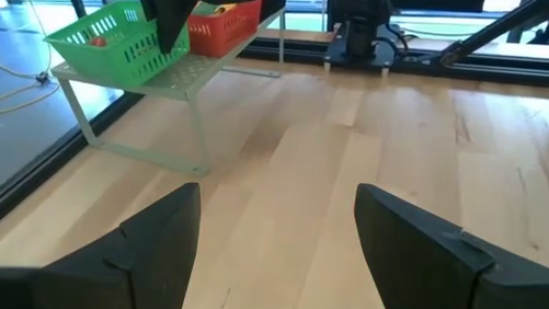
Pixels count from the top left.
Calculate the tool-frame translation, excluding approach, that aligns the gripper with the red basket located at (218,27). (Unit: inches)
Aligning the claw with the red basket located at (218,27) in the end effector's frame takes 1.7 inches left and 1.4 inches up.

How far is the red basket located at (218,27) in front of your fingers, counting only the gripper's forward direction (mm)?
Around 353 millimeters forward.

